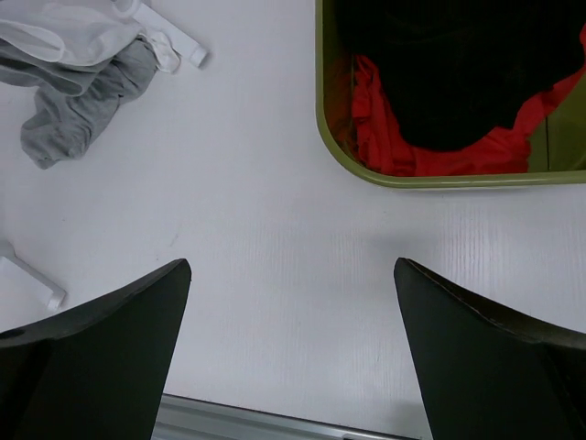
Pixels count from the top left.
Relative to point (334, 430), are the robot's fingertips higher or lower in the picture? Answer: higher
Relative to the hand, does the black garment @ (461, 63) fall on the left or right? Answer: right
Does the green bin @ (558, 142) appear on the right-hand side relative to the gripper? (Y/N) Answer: Y
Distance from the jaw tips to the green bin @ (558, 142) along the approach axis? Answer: 20.9 cm
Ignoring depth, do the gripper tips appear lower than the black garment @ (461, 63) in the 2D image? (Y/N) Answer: Y
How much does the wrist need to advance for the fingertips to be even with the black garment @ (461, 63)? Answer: 21.3 cm
